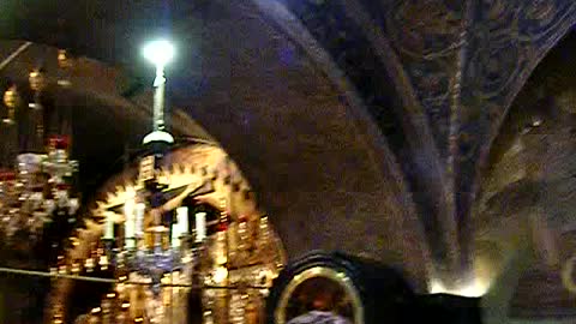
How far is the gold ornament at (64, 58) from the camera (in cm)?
670.3
